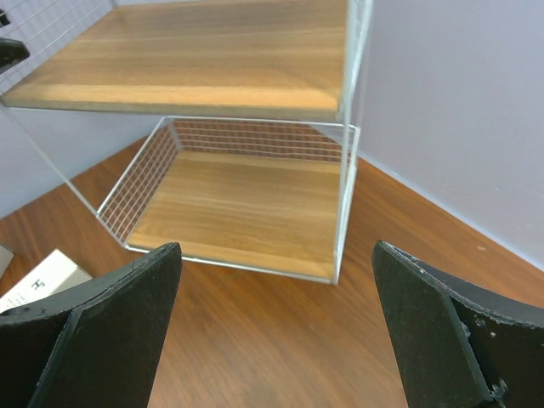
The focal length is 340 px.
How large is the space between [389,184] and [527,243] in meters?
0.181

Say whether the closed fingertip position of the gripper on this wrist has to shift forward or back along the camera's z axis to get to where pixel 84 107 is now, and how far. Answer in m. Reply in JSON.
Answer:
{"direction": "forward", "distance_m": 0.103}

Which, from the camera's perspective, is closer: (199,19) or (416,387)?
(416,387)

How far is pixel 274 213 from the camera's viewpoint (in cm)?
48.1

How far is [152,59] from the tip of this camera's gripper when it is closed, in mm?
221

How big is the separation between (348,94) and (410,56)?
0.715ft

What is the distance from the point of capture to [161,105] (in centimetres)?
23.5

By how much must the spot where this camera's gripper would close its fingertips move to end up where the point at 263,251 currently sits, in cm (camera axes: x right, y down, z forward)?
(-1.8, 3.7, 29.5)

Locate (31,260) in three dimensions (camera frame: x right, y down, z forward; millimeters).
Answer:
(-361, 75, 482)

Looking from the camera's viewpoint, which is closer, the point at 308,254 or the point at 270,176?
the point at 308,254

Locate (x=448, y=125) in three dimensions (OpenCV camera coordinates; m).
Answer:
(0.199, -0.098, 0.389)

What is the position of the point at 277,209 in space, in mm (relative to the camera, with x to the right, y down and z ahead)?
(-2, 0, 484)

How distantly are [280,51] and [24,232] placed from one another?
503mm

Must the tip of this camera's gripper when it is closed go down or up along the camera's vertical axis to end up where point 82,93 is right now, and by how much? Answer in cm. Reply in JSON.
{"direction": "up", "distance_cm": 10.9}

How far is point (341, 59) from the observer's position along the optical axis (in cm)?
24.3

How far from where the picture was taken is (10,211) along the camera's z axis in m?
0.564

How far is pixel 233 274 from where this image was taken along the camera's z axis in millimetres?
430

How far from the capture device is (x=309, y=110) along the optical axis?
213 millimetres

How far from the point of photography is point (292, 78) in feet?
0.772

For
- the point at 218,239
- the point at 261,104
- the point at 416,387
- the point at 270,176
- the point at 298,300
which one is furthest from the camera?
the point at 270,176

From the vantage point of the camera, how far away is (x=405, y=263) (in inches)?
4.45

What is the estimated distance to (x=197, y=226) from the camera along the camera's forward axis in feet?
1.586

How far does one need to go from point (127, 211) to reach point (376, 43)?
1.395ft

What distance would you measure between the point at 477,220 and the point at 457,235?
0.108ft

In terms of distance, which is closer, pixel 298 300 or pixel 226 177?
pixel 298 300

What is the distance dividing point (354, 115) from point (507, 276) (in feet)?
0.953

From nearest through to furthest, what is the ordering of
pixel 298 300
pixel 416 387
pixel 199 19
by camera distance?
pixel 416 387, pixel 199 19, pixel 298 300
